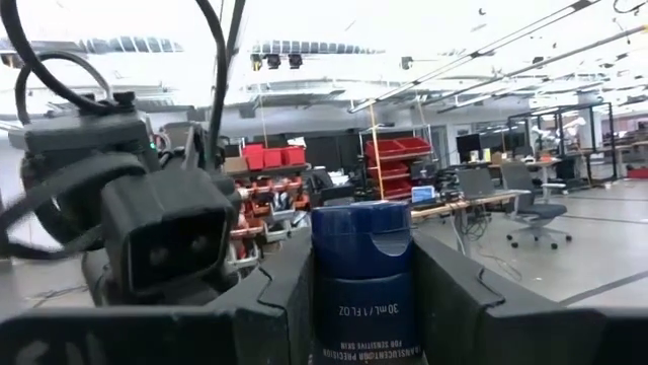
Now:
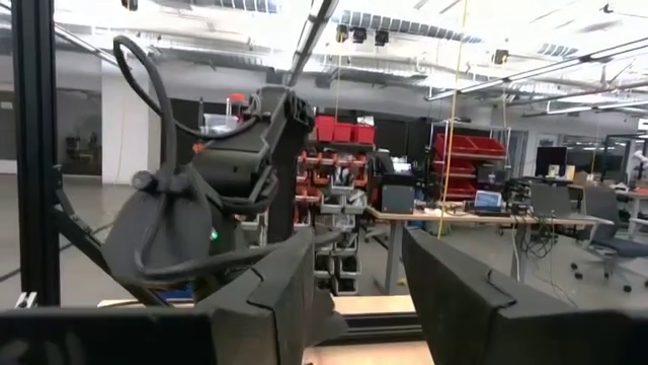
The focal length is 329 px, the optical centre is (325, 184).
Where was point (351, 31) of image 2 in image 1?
[265, 59]
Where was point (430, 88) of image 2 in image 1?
[351, 101]
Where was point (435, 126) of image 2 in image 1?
[363, 135]
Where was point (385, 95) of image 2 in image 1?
[310, 115]
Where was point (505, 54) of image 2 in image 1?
[410, 60]
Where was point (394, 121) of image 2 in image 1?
[323, 137]
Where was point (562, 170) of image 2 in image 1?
[480, 154]
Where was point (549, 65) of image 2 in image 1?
[448, 64]
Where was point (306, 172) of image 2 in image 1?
[243, 204]
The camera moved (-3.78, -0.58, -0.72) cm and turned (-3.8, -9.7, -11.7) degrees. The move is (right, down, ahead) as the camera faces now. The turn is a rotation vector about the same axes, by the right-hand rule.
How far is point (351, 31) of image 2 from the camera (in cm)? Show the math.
In image 1: (265, 59)
Lens distortion: small
With the camera's turn undone = (265, 59) rotated by (3.8, 9.7, 11.7) degrees = (349, 31)
Shift in x = 349 - 351 = -2 px, too small to triangulate
Estimated depth: about 425.6 cm
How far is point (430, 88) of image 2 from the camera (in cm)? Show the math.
In image 1: (351, 101)
Lens distortion: small
With the camera's turn undone = (351, 101) rotated by (3.8, 9.7, 11.7) degrees = (429, 88)
Shift in x = 429 - 430 = -1 px, too small to triangulate
Estimated depth: about 513.1 cm
